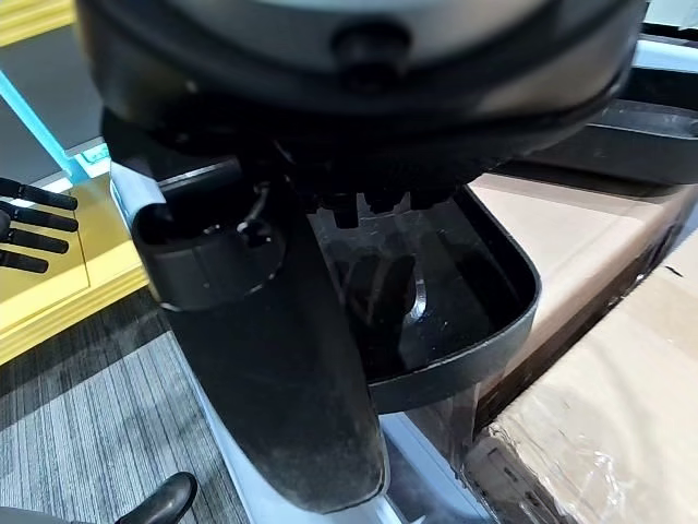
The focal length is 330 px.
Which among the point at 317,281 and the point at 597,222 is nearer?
the point at 317,281

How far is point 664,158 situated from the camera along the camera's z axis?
206 mm

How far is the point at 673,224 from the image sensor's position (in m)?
0.236

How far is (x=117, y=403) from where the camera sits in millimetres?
701

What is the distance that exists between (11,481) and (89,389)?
21.1 cm

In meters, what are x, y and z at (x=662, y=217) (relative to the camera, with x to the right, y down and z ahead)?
(0.221, -0.038, 0.229)

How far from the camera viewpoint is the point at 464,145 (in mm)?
55

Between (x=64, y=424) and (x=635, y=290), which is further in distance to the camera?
(x=64, y=424)

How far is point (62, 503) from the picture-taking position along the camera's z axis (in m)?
0.601

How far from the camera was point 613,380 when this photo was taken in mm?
178

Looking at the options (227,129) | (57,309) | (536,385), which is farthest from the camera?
(57,309)

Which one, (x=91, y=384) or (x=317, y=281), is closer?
(x=317, y=281)

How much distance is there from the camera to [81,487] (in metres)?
0.614

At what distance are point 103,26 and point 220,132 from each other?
0.060 feet

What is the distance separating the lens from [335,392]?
69 millimetres

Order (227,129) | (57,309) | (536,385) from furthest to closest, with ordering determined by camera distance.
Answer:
(57,309) > (536,385) > (227,129)

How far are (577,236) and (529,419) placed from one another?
0.140 metres

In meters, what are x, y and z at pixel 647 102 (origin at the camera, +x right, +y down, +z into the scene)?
(0.244, -0.139, 0.264)

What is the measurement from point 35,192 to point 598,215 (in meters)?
0.530

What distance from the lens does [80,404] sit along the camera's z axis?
71.2 centimetres

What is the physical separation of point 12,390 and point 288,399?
106.9 centimetres

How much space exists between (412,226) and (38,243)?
16.94 inches

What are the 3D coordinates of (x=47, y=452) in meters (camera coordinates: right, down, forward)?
(-0.614, 0.368, 0.664)
